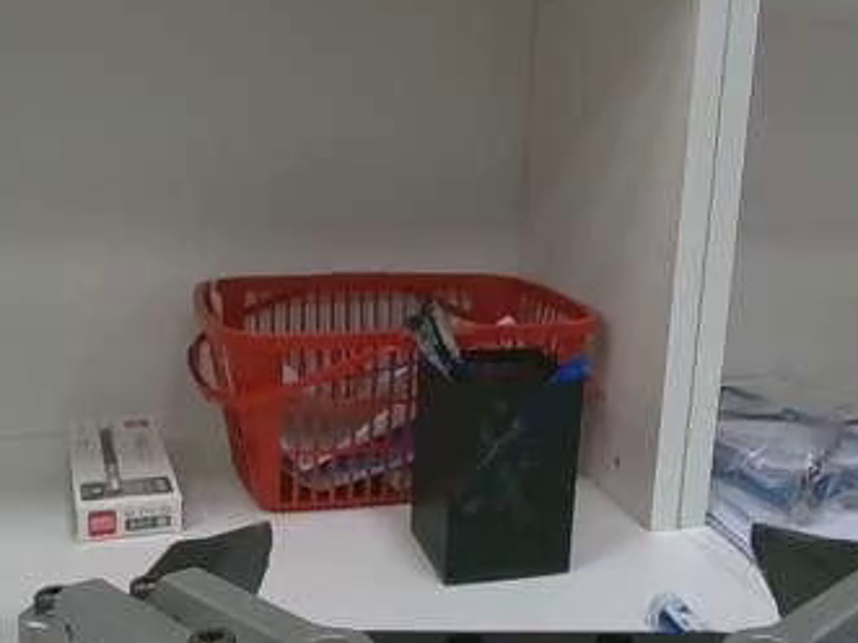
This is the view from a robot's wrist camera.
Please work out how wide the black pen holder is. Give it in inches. approximately 3.6 inches
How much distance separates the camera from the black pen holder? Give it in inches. approximately 20.9 inches
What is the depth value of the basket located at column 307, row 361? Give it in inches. approximately 22.8 inches
